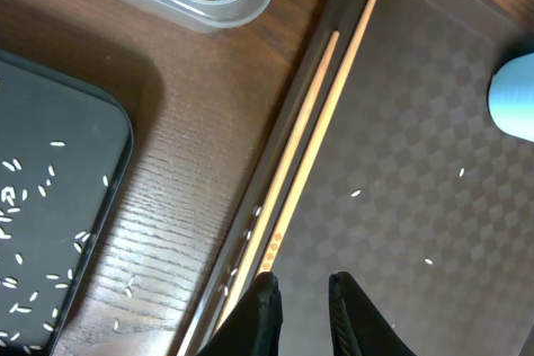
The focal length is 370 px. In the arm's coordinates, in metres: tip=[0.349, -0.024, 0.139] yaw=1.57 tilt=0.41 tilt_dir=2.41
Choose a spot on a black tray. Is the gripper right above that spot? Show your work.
Black tray: pixel (465, 247)
Going straight down, the gripper lands at: (239, 178)
Offset right in the image ≈ 0.175 m
Offset up in the image ≈ -0.063 m
Image right, in the arm's axes = (cos(yaw), sin(yaw)) = (cos(1.57), sin(1.57)) = (0.001, 1.000)
Image up, in the arm's axes = (-sin(yaw), cos(yaw)) = (-1.000, 0.001)
Move = offset right × image right + offset up × image up = 0.175 × (0.001, 1.000) + (-0.063) × (-1.000, 0.001) = (0.063, 0.175) m
Goal = tip + move = (0.349, -0.024) + (0.063, 0.175) = (0.412, 0.151) m
Distance to move = √(0.063² + 0.175²) = 0.186 m
Lined up (within 0.02 m)? 0.186 ≥ 0.02, so no
